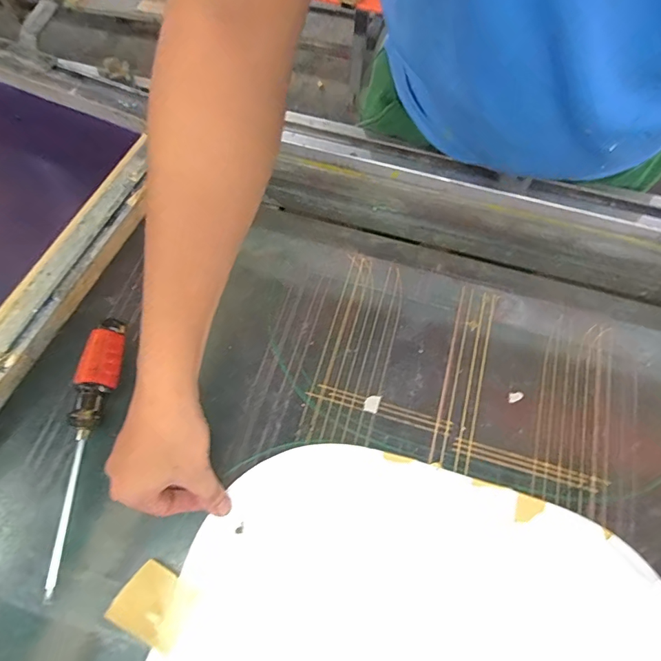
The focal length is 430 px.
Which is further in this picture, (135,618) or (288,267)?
(288,267)

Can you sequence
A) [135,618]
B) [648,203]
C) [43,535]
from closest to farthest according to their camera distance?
[135,618]
[43,535]
[648,203]

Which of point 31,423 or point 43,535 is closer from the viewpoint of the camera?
point 43,535

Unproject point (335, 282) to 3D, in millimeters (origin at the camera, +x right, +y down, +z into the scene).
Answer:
(6, -52, 473)

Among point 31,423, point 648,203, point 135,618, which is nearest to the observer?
point 135,618

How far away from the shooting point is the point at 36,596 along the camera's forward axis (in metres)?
0.354

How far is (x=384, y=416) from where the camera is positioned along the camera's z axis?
0.415 m

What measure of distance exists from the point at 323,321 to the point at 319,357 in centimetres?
4.0

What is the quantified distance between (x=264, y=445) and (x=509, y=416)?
0.236 metres

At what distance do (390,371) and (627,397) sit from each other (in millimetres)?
238

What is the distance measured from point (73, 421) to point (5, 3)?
185.9 cm

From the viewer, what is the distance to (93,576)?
0.384 metres

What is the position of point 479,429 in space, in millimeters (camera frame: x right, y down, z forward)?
(143, 95, 413)

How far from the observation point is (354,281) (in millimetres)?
474

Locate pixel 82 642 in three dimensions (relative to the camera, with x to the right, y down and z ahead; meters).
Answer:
(-0.205, 0.258, 0.357)

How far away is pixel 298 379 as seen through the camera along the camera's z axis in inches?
16.84

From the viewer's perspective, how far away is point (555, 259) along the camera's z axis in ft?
1.647

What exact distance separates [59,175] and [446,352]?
23.18 inches

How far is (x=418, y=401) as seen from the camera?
0.420 meters

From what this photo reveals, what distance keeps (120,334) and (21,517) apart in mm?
175

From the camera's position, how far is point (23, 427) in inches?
16.24

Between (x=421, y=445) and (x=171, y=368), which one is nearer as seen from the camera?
(x=171, y=368)

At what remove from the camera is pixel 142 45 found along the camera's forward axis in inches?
57.61
